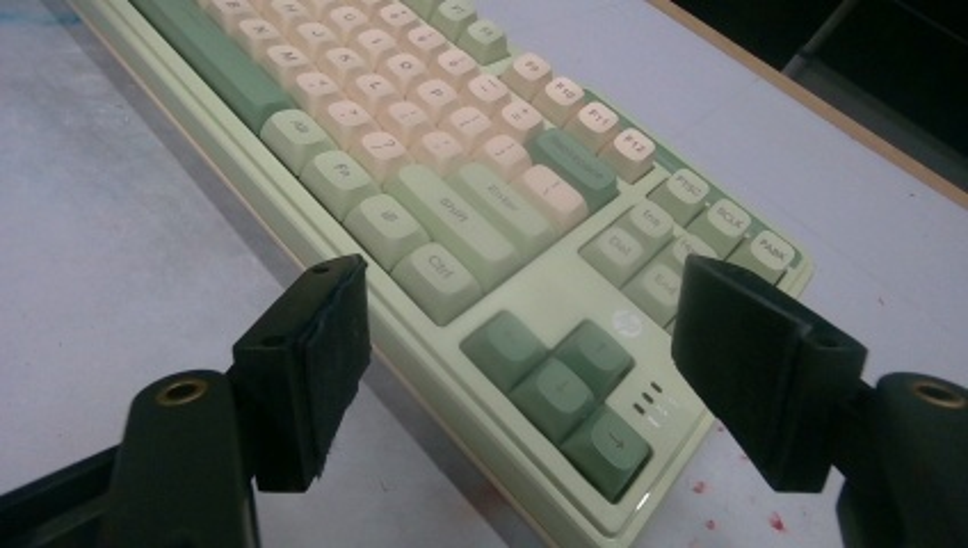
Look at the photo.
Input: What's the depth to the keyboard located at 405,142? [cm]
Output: about 17.9 centimeters
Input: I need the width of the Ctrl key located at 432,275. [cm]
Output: about 2.3 centimeters
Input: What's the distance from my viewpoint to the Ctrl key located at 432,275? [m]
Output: about 0.144 meters
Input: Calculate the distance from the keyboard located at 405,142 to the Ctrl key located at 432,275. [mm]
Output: about 60 millimeters
